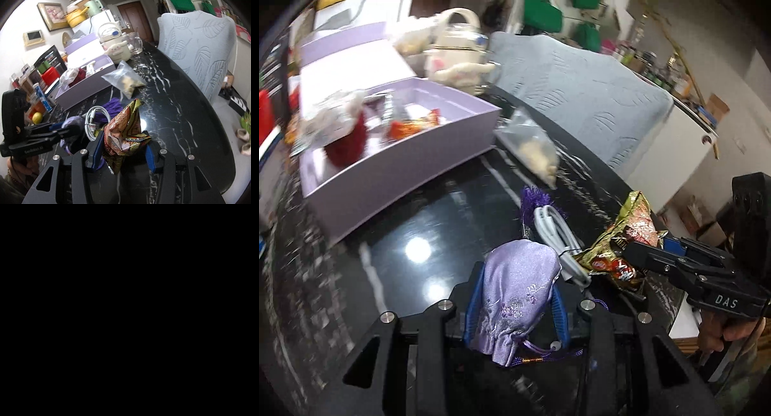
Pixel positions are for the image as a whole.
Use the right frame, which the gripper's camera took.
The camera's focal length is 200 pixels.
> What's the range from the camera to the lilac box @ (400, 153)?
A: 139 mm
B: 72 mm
A
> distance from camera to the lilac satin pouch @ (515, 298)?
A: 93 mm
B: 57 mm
A
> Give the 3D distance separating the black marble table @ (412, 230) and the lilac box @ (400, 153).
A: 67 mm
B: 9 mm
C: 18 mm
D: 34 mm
A
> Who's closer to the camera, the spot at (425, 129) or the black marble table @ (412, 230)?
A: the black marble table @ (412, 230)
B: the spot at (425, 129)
A
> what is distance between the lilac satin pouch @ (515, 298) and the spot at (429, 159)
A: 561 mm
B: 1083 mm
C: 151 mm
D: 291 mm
C
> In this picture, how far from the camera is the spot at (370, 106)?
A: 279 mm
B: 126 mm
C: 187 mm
C
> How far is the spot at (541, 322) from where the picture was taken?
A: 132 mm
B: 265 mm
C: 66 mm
A
